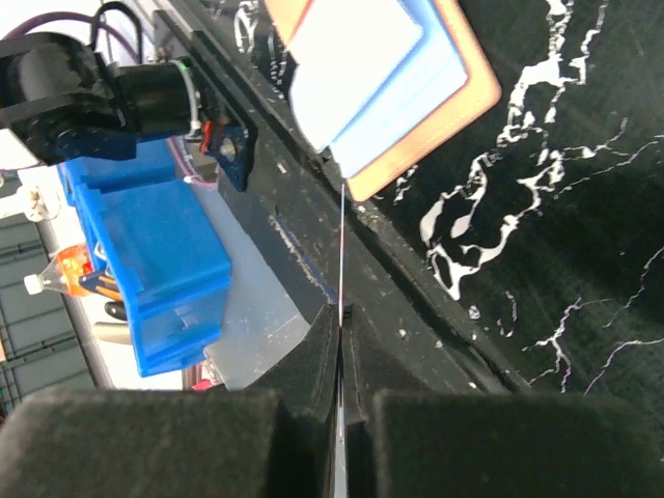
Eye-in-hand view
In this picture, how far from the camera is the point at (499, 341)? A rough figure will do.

20 centimetres

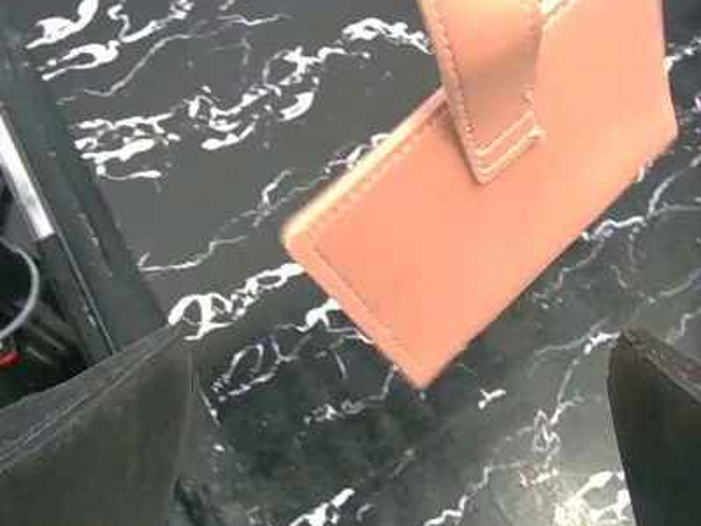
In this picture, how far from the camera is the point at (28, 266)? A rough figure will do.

45 centimetres

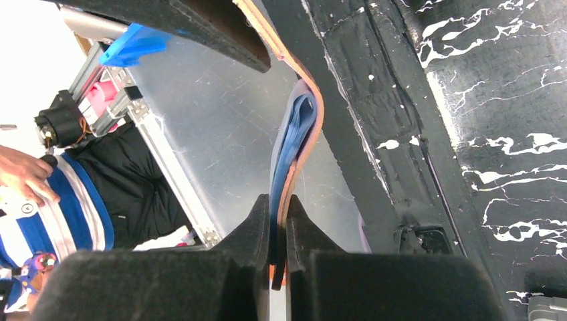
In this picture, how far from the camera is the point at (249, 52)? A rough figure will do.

11 centimetres

